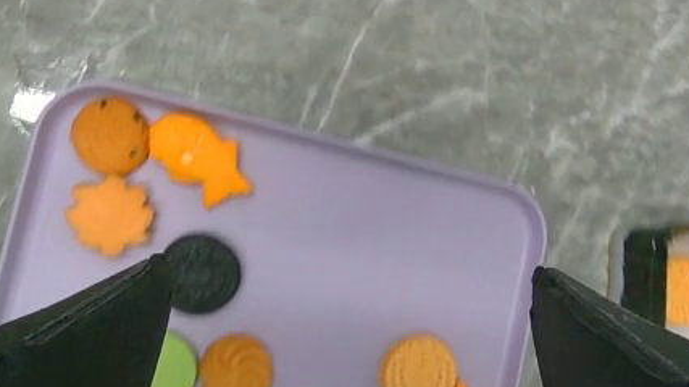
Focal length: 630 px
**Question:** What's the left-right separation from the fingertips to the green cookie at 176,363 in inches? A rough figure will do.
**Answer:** Left 4 inches.

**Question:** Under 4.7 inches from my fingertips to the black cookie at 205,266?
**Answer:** Nope.

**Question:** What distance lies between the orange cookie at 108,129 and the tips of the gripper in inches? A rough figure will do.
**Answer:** 10 inches.

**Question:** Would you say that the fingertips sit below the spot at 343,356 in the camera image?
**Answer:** Nope.

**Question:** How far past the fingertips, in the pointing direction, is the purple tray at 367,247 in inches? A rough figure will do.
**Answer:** 6 inches.

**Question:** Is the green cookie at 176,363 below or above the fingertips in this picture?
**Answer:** Below.

